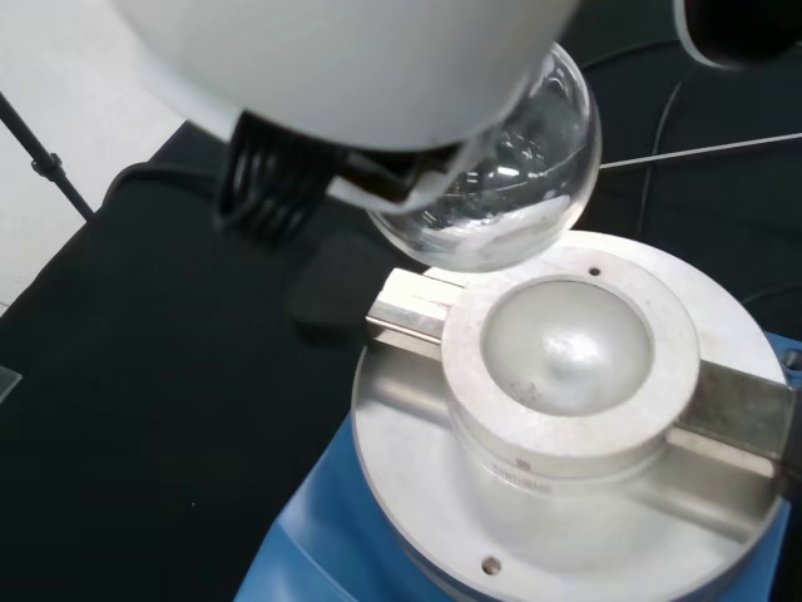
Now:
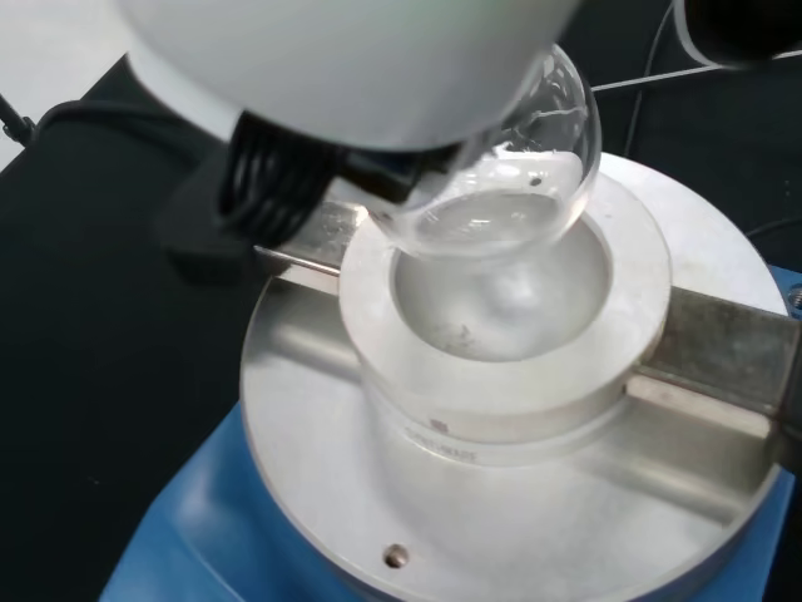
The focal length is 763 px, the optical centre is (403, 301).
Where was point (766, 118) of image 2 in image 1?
[758, 197]
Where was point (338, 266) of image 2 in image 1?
[439, 337]
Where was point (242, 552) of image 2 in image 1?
[350, 563]
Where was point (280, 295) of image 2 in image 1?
[377, 354]
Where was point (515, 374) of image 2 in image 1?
[585, 426]
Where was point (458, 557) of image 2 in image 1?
[538, 566]
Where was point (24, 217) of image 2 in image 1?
[108, 269]
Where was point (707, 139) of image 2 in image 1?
[708, 214]
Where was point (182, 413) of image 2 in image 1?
[263, 446]
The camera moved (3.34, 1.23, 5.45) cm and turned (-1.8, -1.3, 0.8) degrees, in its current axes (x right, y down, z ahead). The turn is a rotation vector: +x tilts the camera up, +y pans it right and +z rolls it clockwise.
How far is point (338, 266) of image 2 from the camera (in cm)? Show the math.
Same point in image 1: (439, 337)
Lens distortion: small
With the camera's turn undone = (439, 337) rotated by (1.8, 1.3, -0.8) degrees = (457, 312)
Disparity in x = 457 − 338 = 119 px
Pixels from centre = 457 − 403 = 54 px
Depth = (focal length × move right − pixels from centre × move ahead) ÷ disparity = (763 × 3.34 − 54 × 5.45) ÷ 119 = (2548.42 − 294.3) ÷ 119 = 2254.12 ÷ 119 = 18.9 cm
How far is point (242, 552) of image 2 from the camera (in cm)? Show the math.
Same point in image 1: (350, 563)
Lens distortion: small
With the camera's turn undone = (350, 563) rotated by (1.8, 1.3, -0.8) degrees = (371, 537)
Disparity in x = 371 − 242 = 129 px
Pixels from centre = 371 − 403 = -32 px
Depth = (focal length × move right − pixels from centre × move ahead) ÷ disparity = (763 × 3.34 − (-32) × 5.45) ÷ 129 = (2548.42 − (-174.4)) ÷ 129 = 2722.82 ÷ 129 = 21.1 cm
